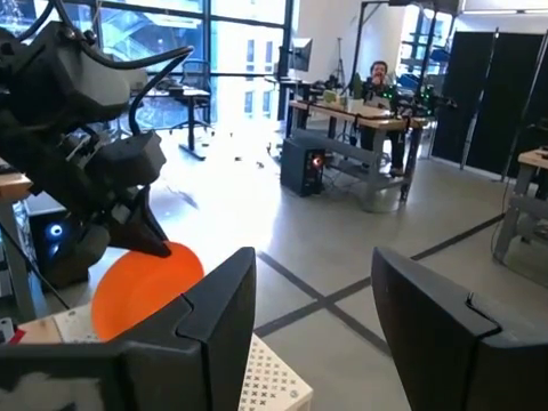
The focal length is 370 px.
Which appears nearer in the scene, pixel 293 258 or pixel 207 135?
pixel 293 258

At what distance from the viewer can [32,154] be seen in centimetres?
32.1

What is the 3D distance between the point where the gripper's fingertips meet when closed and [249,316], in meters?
0.027

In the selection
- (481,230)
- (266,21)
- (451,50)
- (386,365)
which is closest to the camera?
(386,365)

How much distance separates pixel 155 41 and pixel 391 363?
179.92 inches

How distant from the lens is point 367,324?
202.0 cm

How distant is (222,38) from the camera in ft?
16.599

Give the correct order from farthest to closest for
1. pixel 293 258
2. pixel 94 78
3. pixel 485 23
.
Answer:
pixel 485 23 > pixel 293 258 > pixel 94 78

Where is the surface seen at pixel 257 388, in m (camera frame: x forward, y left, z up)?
(0.453, 0.020, -0.223)

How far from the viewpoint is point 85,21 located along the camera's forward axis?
4.247 metres

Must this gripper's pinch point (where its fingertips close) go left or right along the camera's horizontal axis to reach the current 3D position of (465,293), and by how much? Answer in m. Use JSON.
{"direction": "right", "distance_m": 0.025}

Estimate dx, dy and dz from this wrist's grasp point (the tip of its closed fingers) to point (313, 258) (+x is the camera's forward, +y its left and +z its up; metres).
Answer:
(2.538, -0.268, -0.360)

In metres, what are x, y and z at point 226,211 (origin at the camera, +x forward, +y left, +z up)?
(3.330, 0.418, -0.055)

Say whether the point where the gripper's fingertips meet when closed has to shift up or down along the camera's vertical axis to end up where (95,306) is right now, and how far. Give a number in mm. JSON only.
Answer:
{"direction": "down", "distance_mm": 86}

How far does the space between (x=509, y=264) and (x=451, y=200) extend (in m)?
1.284

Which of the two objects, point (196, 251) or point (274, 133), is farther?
point (274, 133)

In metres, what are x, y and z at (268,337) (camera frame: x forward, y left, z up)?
(1.885, 0.024, -0.666)

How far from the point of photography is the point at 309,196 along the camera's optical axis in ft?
12.412

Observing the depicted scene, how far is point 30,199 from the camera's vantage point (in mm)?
2122

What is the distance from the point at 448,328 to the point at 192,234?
2.888 m

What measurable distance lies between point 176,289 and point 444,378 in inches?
15.12

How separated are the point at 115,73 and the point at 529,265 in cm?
319.5

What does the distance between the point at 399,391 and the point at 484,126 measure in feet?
13.493

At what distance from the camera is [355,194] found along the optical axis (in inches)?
152.66

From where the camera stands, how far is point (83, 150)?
1.135 ft

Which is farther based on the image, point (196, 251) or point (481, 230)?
point (481, 230)

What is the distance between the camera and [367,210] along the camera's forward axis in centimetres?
352.0
